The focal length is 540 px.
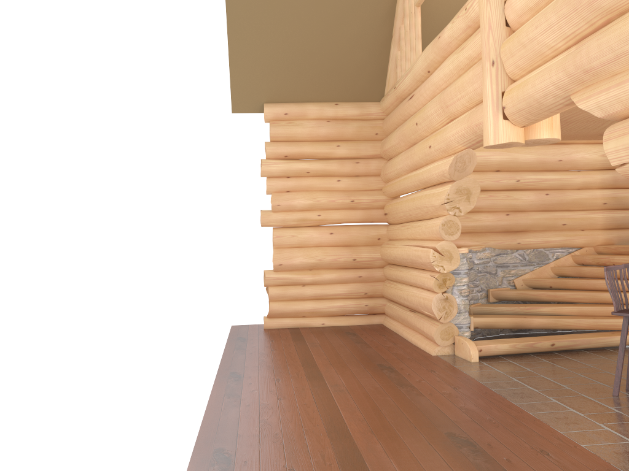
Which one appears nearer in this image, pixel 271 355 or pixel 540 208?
pixel 271 355

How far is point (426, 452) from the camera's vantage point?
4229 millimetres

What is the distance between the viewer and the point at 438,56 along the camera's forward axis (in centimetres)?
748

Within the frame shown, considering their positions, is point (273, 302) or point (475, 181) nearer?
point (475, 181)

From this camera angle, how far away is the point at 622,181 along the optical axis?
9.30 metres

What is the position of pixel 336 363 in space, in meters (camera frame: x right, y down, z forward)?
(0.30, 1.74, 7.41)

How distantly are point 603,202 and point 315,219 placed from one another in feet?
16.7

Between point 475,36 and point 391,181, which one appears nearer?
point 475,36

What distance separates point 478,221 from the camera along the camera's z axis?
29.6 ft

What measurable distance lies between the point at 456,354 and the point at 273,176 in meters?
4.91

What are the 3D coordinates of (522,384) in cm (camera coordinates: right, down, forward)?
(233, 167, 609)

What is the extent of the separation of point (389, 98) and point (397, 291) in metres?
3.53

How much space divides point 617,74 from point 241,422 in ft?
13.8

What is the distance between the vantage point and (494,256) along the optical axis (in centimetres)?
914

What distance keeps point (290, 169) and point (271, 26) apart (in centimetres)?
260

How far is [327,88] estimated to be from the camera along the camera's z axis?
1051 centimetres

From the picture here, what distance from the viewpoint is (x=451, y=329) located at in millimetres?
7711

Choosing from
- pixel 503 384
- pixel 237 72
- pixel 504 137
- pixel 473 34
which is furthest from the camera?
pixel 237 72

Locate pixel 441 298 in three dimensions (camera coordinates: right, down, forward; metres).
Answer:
(1.79, 0.89, 7.65)

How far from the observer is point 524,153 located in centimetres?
906

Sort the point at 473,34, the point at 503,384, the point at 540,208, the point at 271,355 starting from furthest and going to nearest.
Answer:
1. the point at 540,208
2. the point at 271,355
3. the point at 473,34
4. the point at 503,384

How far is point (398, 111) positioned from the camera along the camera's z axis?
9.42 m

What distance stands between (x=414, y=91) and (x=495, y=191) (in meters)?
2.19
